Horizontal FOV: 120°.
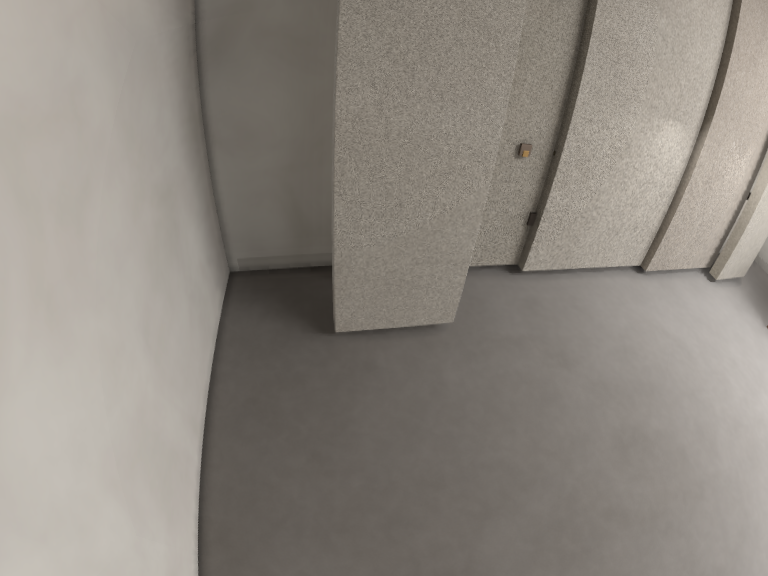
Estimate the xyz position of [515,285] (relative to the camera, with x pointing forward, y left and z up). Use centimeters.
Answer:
(177.9, -66.7, 1.3)

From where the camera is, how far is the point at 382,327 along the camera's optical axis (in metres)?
1.421

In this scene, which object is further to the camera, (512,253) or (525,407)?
(512,253)

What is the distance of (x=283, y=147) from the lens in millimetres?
1349

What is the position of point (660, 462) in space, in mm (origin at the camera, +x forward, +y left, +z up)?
(1028, -1078, -680)

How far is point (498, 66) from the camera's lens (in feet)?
2.718

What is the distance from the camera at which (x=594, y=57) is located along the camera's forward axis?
108.2 centimetres

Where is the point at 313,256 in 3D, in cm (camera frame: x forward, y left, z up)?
(172.8, 33.7, 15.1)

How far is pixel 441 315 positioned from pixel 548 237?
72.1 cm

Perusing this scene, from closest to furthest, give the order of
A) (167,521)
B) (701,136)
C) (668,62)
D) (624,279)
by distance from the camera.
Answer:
(167,521) → (668,62) → (701,136) → (624,279)

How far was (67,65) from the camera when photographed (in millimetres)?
365

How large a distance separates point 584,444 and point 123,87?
1734mm

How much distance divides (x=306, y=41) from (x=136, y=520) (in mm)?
1488

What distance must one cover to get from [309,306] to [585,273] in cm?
155.1

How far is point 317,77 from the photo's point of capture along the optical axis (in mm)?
1189

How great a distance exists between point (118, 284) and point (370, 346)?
967mm

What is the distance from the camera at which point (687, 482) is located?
3.097 feet

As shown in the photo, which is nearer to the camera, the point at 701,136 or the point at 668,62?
the point at 668,62

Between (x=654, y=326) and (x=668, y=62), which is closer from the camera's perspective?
(x=668, y=62)

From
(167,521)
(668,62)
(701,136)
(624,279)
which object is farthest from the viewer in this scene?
(624,279)

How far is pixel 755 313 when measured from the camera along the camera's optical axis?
1792mm

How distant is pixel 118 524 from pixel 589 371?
5.441ft

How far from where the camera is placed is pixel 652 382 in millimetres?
1330
